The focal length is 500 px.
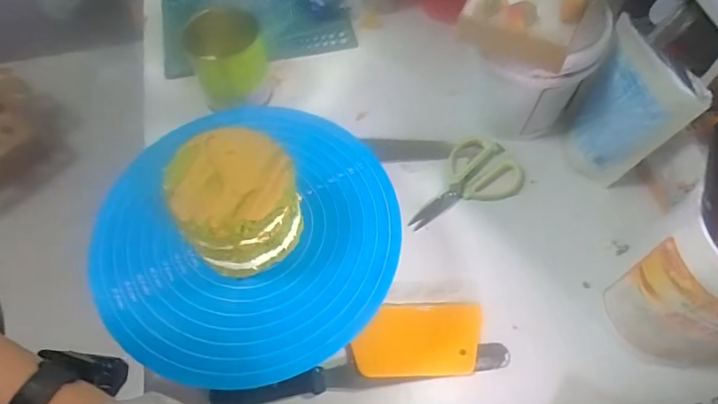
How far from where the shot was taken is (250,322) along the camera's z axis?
440mm

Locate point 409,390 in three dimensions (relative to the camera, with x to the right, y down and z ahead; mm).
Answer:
(54, 200, 530)

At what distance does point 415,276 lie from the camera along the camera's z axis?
0.597 metres

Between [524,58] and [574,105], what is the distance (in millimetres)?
155

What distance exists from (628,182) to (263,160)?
1.657 feet

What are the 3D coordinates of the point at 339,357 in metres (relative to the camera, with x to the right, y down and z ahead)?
(-0.021, 0.169, 0.543)

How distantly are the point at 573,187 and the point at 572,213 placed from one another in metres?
0.041

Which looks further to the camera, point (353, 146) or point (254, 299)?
point (353, 146)

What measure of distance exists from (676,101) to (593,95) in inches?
4.69

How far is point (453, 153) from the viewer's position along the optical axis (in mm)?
680

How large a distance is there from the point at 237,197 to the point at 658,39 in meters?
0.652

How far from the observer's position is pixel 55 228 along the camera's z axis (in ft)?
4.742

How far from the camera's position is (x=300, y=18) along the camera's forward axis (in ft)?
2.651

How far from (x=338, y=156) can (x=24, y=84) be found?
1470 mm

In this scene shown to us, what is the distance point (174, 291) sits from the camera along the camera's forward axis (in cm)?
45.2

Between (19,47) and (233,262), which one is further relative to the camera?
(19,47)

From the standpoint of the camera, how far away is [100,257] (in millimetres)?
474

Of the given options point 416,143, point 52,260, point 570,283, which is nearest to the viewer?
point 570,283

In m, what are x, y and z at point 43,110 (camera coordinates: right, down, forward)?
(-0.988, -0.288, 1.565)

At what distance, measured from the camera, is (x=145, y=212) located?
475 millimetres

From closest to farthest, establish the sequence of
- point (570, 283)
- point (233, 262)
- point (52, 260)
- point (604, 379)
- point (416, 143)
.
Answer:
1. point (233, 262)
2. point (604, 379)
3. point (570, 283)
4. point (416, 143)
5. point (52, 260)

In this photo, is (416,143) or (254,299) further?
(416,143)

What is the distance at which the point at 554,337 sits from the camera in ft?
1.822
